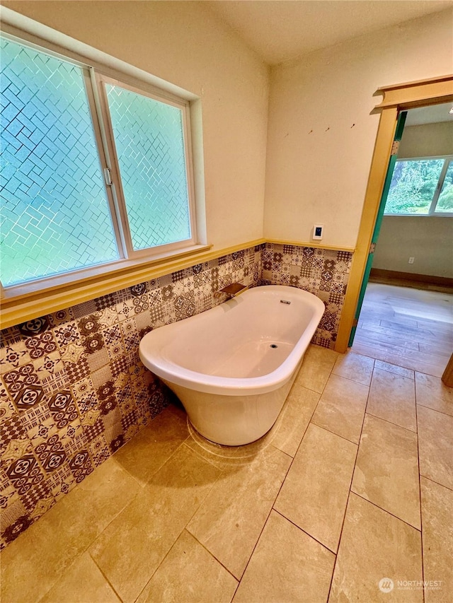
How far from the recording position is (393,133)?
5.10 ft

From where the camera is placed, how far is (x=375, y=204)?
1731 mm

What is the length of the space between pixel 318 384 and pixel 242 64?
2.33 metres

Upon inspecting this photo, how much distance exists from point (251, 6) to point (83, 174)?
1.29 meters

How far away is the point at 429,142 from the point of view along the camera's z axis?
3.40m

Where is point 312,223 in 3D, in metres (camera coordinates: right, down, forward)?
(0.74, -0.67, 2.01)

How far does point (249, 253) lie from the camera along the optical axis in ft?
6.99

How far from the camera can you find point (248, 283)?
7.37ft

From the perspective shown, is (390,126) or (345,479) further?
(390,126)

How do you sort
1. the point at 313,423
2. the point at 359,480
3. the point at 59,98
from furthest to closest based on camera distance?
1. the point at 313,423
2. the point at 359,480
3. the point at 59,98

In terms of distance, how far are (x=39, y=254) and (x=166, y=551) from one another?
4.46 ft

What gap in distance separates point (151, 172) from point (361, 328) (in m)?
2.49

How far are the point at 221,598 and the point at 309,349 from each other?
174 cm

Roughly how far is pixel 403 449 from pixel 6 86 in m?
2.47

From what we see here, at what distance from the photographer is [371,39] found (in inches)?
57.9

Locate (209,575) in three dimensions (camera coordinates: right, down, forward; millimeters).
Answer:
(-64, 1058, 898)

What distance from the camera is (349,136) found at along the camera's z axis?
66.6 inches

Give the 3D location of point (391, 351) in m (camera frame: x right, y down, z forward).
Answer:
(1.53, 0.47, 2.16)

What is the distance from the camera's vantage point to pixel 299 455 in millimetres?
1311

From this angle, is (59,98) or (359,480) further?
(359,480)

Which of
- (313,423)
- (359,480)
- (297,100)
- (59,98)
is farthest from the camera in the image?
(297,100)

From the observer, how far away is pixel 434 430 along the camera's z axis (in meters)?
1.43

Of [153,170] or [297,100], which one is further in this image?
[297,100]
